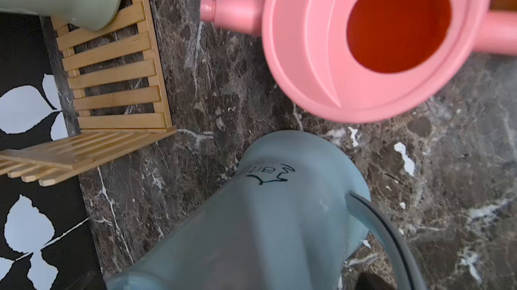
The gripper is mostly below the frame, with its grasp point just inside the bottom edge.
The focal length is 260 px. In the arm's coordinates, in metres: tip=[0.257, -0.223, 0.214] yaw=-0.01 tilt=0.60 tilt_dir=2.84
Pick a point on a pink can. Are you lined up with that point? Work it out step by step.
Pink can: at (379, 21)
Spot straight below the gripper: (336, 143)
Gap right in the picture ≈ 0.029 m
Gap up in the picture ≈ 0.089 m
Picture right, in the arm's axes = (cos(yaw), sin(yaw)) = (cos(-0.01), sin(-0.01)) = (1.000, -0.010)
Picture up, in the arm's axes = (-sin(yaw), cos(yaw)) = (0.010, 1.000)
Move = gap right × picture right + gap up × picture up = 0.029 × (1.000, -0.010) + 0.089 × (0.010, 1.000) = (0.030, 0.089) m
Goal = tip + move = (0.257, -0.223) + (0.030, 0.089) = (0.287, -0.134) m
Length of the move = √(0.030² + 0.089²) = 0.094 m
Lined up (within 0.02 m)? 0.094 ≥ 0.02, so no
